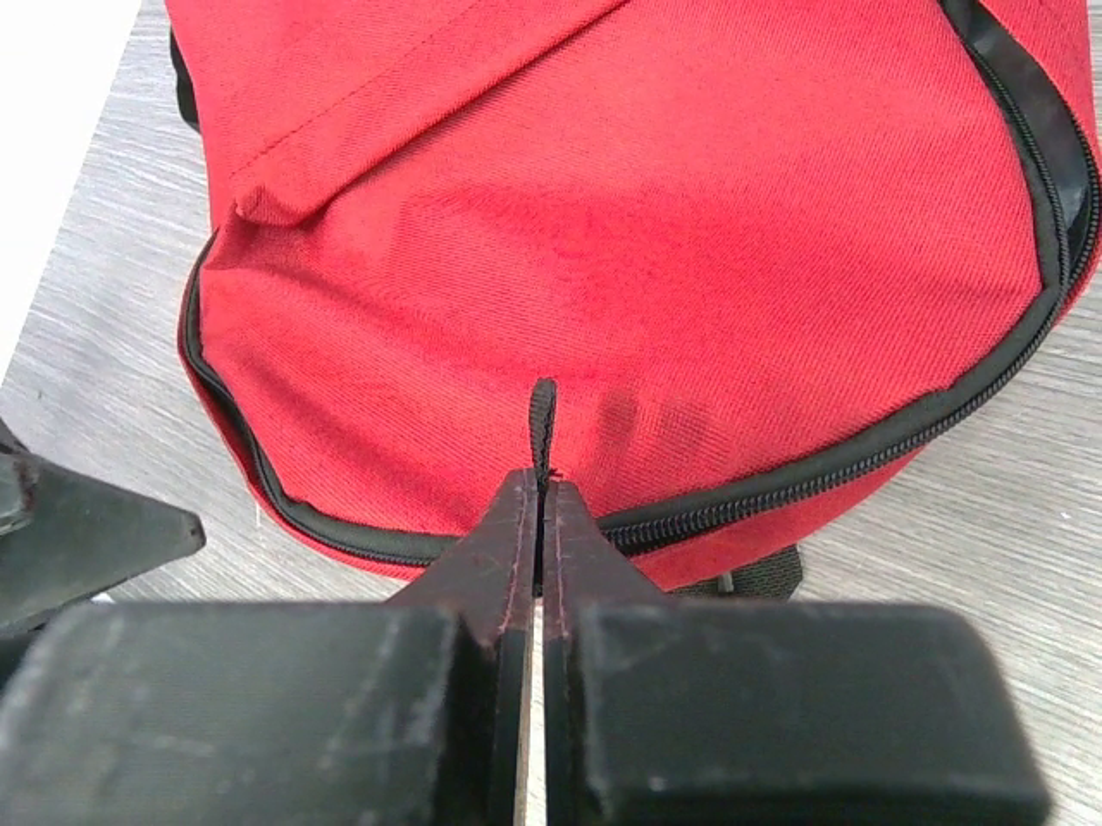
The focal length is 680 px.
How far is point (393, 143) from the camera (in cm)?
23.8
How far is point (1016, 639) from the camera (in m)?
0.206
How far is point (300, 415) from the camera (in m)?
0.222
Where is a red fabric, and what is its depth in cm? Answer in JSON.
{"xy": [741, 219], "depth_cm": 19.4}
